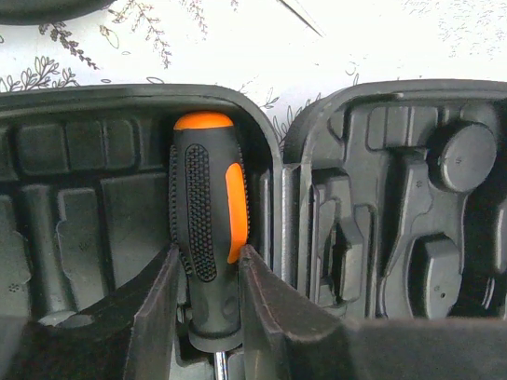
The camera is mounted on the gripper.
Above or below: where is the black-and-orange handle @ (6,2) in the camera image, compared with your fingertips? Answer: above
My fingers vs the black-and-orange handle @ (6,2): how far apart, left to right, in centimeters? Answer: 6.2 centimeters to the left
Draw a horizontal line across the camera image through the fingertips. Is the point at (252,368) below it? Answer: yes
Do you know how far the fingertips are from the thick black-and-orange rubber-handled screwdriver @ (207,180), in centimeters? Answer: about 3.3 centimeters
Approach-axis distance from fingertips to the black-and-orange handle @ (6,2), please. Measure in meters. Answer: about 0.041 meters
